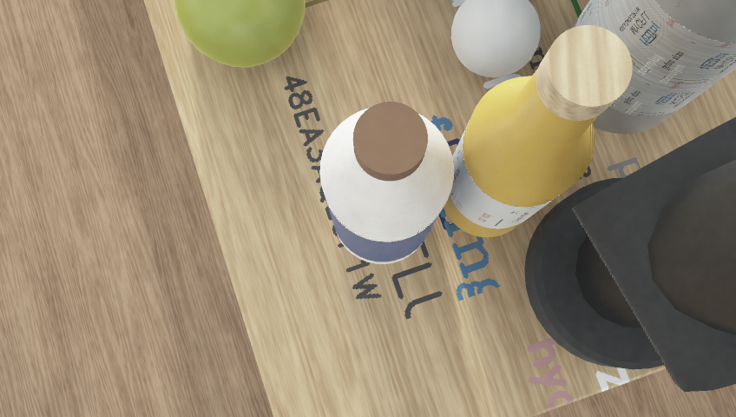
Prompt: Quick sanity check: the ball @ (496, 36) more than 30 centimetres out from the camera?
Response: yes

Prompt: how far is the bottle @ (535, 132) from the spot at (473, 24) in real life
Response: roughly 17.4 centimetres

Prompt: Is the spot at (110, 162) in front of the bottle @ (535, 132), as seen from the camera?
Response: no

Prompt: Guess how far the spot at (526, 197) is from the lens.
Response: roughly 34.3 centimetres

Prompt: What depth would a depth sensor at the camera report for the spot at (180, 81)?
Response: roughly 49.8 centimetres

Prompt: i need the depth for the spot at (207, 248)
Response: roughly 116.7 centimetres

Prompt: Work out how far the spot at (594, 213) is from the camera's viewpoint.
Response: roughly 33.1 centimetres

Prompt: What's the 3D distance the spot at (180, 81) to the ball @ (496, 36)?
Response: roughly 21.3 centimetres

